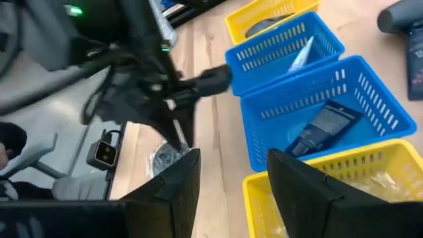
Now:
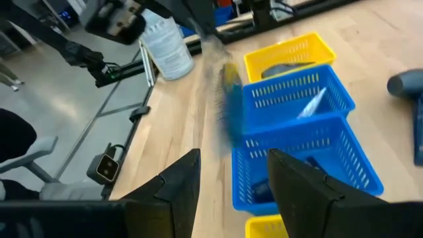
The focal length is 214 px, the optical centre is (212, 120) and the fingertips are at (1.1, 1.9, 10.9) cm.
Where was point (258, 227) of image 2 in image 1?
[255, 184]
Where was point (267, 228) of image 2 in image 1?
[264, 183]
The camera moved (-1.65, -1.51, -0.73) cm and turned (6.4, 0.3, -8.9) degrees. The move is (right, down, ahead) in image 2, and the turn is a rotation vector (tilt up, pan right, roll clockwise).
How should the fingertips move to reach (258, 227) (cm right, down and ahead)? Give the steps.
Match in image 1: (255, 184)
Lens distortion: small
Corrected for the turn = (255, 184) rotated by (-6.4, -0.3, 8.9) degrees = (243, 217)
Parallax in x = 243 - 258 = -15 px
Pixels from centre = 243 - 212 = 31 px
Depth = (focal length * move right - pixels from centre * move ahead) / parallax = (214 * (-1.65) - 31 * (-0.73)) / (-15) = (-353.1 - (-22.63)) / (-15) = -330.47 / (-15) = 22.0 cm
Right of the camera = (x - centre x) * depth / focal length = (258 - 212) * 22.0 / 214 = 4.7 cm
Down from the camera = (y - centre y) * depth / focal length = (227 - 120) * 22.0 / 214 = 11.0 cm
From the fingertips = (right, down, depth) - fingertips = (4.7, 11.0, 22.0) - (1.1, 1.9, 10.9) = (3.6, 9.1, 11.1) cm
Between the fingers? no
